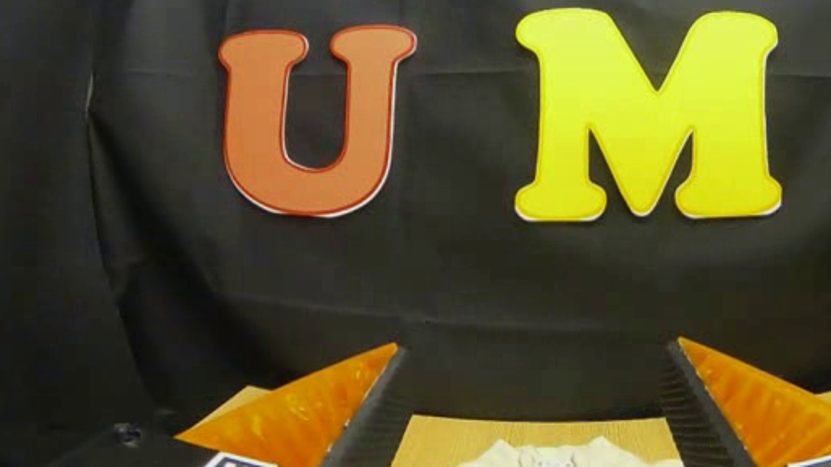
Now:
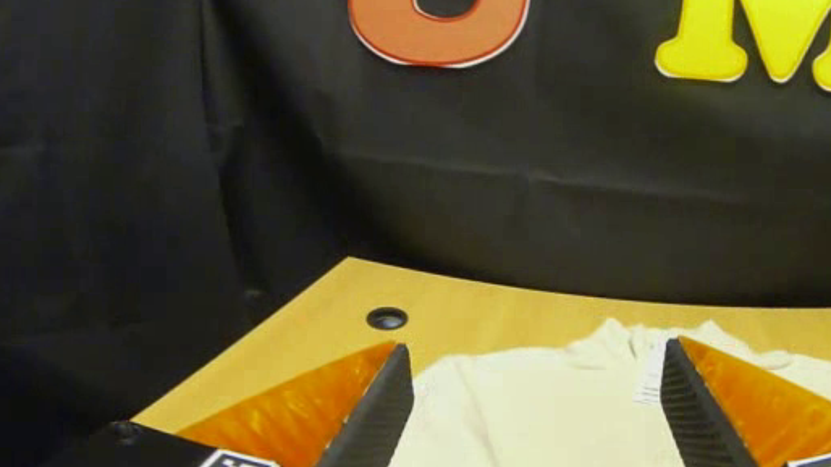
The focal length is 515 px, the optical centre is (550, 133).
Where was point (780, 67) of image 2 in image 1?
[640, 201]
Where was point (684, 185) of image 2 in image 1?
[556, 319]
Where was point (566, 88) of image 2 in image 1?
[431, 232]
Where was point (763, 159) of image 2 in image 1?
[633, 288]
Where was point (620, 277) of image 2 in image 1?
[507, 406]
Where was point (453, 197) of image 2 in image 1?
[337, 338]
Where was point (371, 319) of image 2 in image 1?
hidden
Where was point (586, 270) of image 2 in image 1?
[473, 402]
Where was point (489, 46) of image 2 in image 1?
[356, 196]
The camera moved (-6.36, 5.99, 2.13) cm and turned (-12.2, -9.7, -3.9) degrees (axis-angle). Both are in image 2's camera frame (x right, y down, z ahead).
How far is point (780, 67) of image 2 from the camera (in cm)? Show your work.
In image 1: (640, 201)
Lens distortion: too large to triangulate
Depth ≈ 55.7 cm
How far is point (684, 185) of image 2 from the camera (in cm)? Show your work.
In image 1: (556, 319)
Lens distortion: too large to triangulate
Depth ≈ 60.6 cm
